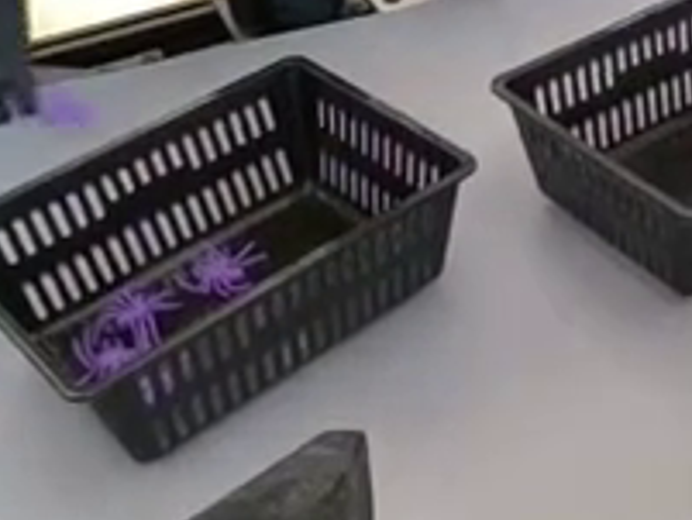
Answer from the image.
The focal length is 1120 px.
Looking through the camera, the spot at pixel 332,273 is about 37.7cm away.
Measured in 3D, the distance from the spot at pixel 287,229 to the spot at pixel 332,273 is 8.5cm.
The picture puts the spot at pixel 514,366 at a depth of 38.3cm.
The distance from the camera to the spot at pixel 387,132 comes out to 42.1cm.
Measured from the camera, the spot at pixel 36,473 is 38.2cm away.
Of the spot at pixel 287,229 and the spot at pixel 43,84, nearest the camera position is the spot at pixel 287,229.
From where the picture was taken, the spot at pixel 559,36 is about 53.9cm away.
